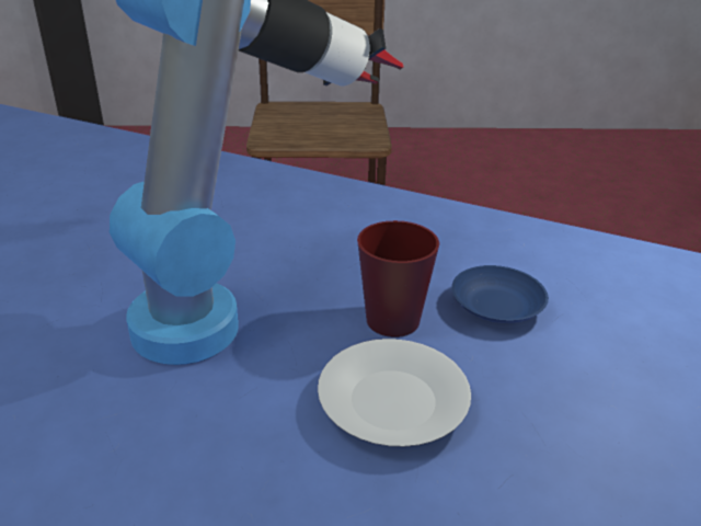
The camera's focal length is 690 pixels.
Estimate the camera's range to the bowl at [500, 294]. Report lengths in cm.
80.7 cm
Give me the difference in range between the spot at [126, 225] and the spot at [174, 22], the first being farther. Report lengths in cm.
9.5 cm
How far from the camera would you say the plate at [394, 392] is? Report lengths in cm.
66.4 cm
